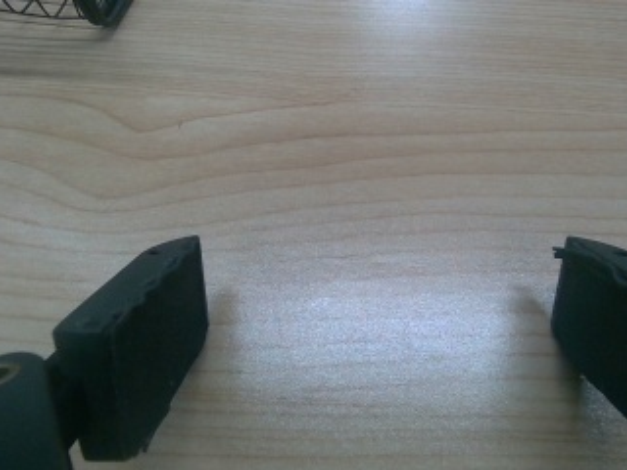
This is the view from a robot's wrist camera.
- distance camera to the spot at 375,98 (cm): 14
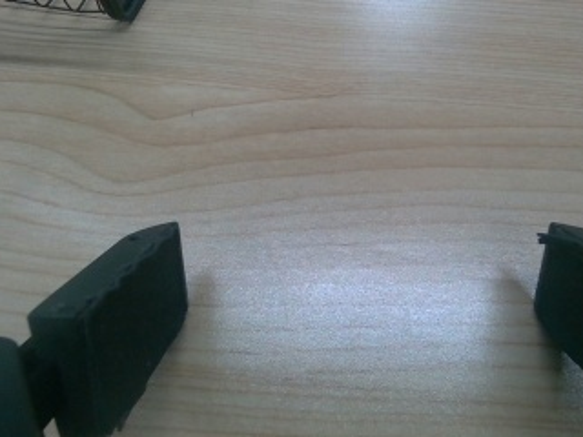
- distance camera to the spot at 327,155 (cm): 12
